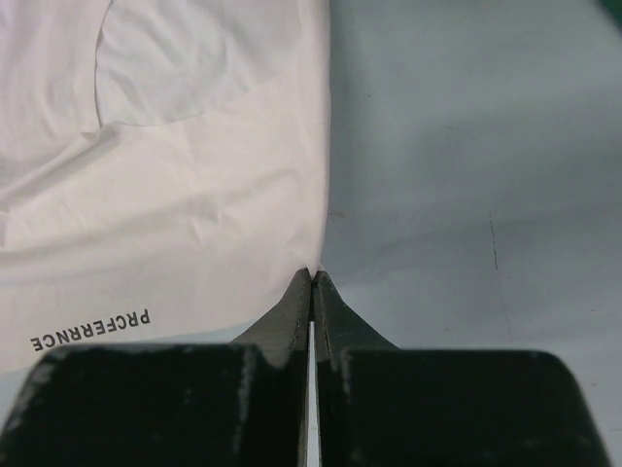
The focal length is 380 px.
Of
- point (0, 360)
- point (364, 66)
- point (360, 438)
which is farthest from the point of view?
point (0, 360)

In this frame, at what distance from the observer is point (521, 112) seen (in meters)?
0.165

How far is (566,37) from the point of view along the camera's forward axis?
0.516 feet

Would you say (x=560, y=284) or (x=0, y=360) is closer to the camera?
(x=560, y=284)

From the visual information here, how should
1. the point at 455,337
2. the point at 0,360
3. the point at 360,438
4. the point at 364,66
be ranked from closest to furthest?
the point at 360,438 → the point at 364,66 → the point at 455,337 → the point at 0,360

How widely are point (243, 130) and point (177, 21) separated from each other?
0.057 m

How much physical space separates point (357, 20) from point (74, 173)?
0.157 metres

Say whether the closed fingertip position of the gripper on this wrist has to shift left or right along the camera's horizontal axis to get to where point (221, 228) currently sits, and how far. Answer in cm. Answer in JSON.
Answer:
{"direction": "left", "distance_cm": 4.6}

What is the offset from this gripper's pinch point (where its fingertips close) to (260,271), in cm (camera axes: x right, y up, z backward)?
(-2.6, -0.1, -4.2)

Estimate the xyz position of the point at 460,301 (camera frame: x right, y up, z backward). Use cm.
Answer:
(7.1, -3.2, -18.5)

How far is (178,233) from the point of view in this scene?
193 mm

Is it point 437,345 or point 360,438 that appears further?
point 437,345

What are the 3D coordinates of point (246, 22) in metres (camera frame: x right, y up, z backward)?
(-0.031, 0.096, -0.170)

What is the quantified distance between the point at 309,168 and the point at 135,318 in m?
0.125

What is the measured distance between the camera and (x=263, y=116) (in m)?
0.177

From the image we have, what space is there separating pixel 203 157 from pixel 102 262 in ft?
0.263

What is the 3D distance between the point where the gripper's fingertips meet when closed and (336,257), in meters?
0.040

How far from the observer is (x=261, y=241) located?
0.189 metres

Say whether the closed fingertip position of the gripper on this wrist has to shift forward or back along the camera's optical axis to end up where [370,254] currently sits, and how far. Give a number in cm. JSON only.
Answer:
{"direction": "forward", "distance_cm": 3.6}

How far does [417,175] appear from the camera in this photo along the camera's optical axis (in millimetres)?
175

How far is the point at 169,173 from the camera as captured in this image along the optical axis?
18.7 centimetres

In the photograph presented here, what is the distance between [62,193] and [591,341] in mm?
275

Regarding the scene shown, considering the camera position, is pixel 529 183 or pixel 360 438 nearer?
pixel 360 438

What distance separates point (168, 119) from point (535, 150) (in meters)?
0.170

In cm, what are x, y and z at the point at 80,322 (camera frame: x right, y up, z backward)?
(-13.2, -4.8, -21.1)

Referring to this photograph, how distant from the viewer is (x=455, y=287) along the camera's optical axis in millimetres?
184

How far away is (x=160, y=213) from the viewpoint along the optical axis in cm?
19.2
